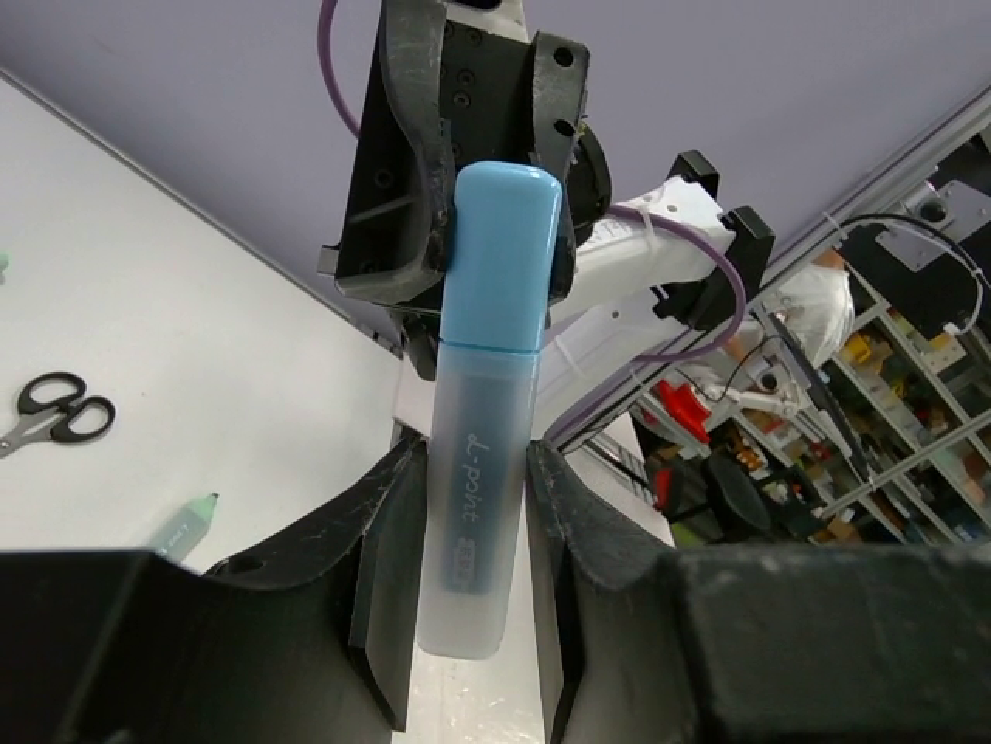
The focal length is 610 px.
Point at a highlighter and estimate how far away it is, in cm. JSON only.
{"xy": [507, 205], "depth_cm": 13.1}
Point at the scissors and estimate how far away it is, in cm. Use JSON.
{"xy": [47, 419], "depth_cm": 42.6}
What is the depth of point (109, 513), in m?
0.42
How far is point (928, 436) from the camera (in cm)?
434.3
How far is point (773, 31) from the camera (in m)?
0.67
